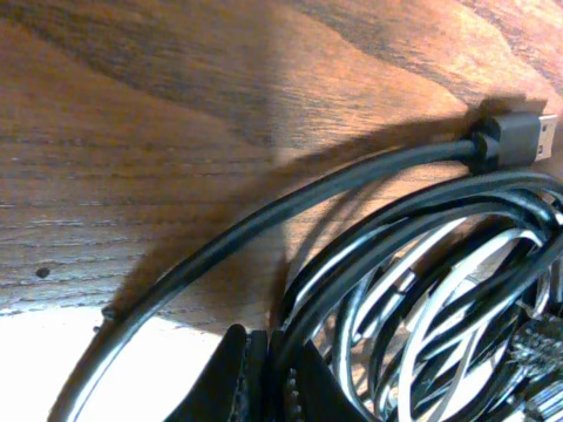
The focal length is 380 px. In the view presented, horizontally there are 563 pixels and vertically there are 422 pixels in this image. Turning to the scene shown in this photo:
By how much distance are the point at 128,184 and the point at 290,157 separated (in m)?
0.031

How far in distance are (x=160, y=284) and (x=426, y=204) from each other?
0.204 feet

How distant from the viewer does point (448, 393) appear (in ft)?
0.422

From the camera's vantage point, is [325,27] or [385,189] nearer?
[325,27]

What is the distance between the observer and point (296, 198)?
0.261 feet

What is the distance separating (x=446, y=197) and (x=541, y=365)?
83 millimetres

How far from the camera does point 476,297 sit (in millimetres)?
113

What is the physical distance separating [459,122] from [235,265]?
0.212 ft

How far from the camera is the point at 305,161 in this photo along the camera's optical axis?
0.078 m

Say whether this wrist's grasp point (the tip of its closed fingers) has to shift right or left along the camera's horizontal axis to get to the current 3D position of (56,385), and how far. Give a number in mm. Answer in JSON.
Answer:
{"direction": "left", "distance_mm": 43}

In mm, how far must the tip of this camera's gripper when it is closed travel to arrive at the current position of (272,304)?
11

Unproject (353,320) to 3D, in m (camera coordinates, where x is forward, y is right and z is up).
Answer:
(0.096, 0.018, -0.027)

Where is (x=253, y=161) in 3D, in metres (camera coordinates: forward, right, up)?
(0.072, -0.005, 0.009)

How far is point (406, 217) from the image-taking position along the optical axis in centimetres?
9.1

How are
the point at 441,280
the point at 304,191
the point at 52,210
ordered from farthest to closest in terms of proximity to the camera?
1. the point at 441,280
2. the point at 304,191
3. the point at 52,210

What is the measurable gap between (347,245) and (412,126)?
0.101ft

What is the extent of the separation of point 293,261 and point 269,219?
18mm

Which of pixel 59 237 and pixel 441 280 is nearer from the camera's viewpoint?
pixel 59 237

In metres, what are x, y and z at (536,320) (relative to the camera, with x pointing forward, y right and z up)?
(0.131, 0.086, -0.037)

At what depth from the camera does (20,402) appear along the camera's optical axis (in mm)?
77

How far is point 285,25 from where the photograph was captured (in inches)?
2.36

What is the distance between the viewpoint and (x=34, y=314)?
6.7 centimetres

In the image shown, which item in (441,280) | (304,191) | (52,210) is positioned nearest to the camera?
(52,210)

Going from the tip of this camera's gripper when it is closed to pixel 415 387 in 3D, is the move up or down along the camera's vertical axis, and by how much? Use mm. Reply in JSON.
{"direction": "down", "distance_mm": 23}

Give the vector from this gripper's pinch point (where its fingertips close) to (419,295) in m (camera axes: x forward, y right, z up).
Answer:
(0.013, 0.043, 0.010)

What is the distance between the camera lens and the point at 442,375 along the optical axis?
0.414ft

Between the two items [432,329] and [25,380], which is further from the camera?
[432,329]
